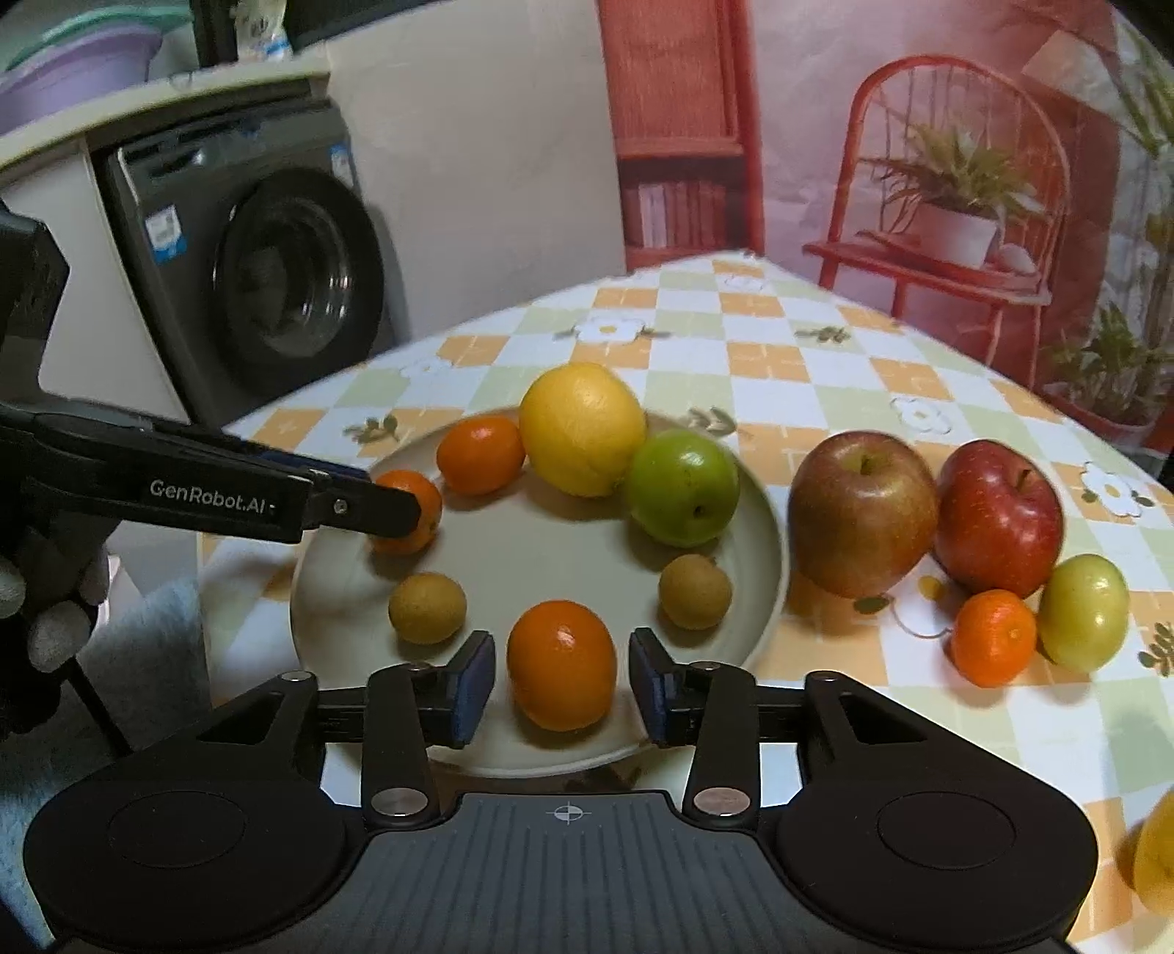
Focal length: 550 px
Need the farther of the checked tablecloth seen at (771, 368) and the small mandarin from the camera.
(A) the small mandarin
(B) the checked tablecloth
B
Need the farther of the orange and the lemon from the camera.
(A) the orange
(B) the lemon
B
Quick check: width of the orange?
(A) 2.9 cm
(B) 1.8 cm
A
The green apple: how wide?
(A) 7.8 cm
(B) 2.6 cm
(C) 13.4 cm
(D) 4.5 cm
D
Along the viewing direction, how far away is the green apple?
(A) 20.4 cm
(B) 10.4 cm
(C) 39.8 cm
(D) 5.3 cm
A
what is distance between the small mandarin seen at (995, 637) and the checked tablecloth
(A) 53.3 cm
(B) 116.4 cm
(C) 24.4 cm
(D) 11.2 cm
C
